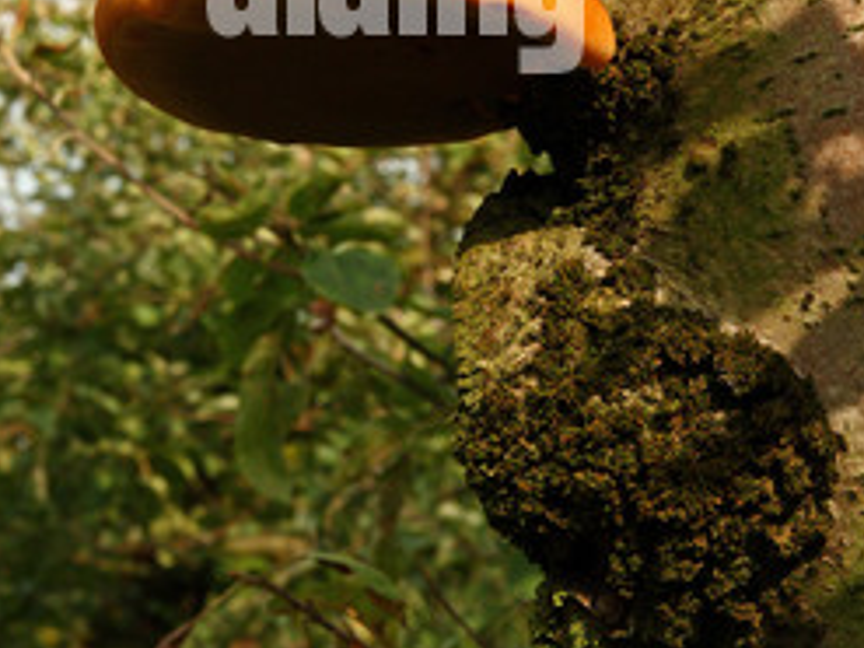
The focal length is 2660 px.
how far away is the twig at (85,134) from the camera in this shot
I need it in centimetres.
136.5 centimetres
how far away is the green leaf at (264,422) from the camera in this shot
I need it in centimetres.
119.1 centimetres
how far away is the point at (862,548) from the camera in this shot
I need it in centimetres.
65.4 centimetres
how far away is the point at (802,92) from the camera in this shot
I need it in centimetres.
68.0 centimetres
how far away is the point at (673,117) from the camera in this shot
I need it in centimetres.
69.0 centimetres
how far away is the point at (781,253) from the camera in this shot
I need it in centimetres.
67.3 centimetres
